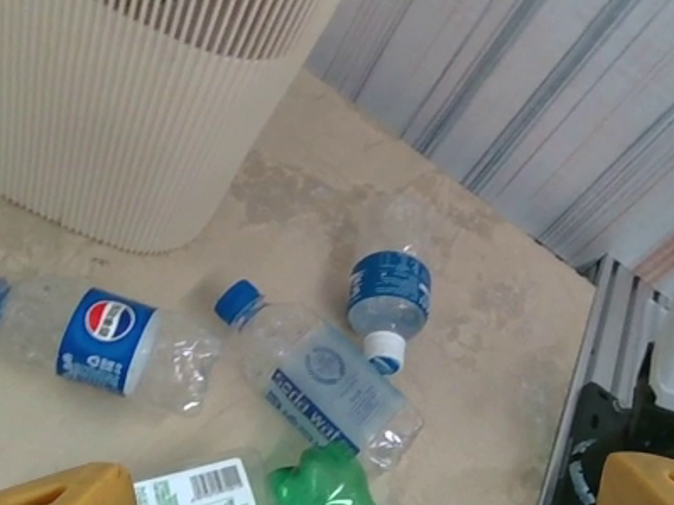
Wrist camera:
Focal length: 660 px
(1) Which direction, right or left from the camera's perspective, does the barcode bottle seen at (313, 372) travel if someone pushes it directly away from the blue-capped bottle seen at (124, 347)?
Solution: right
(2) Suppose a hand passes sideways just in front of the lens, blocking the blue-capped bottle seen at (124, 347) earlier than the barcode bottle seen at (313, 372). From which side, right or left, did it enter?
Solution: left
